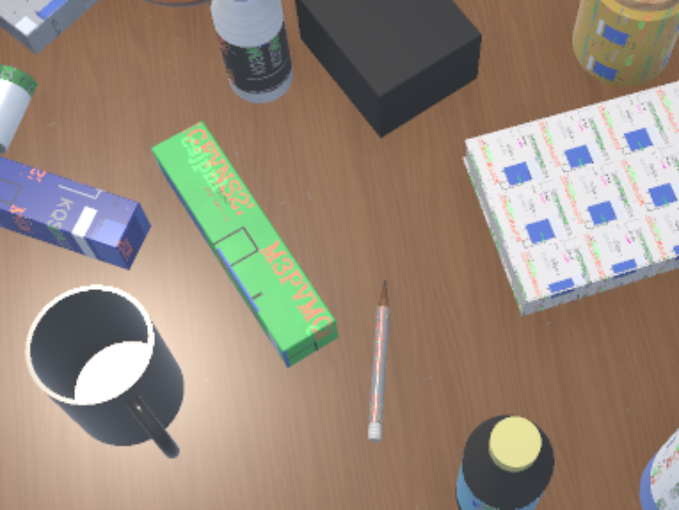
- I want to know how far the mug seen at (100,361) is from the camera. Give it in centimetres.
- ~86.9 centimetres
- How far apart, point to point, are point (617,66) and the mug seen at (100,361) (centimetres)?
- ~45.5 centimetres
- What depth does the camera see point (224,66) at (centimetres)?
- ~96.4 centimetres
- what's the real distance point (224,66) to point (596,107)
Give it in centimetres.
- ~30.3 centimetres
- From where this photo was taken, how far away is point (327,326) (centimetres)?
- ~83.5 centimetres
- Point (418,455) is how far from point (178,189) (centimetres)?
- ~26.4 centimetres
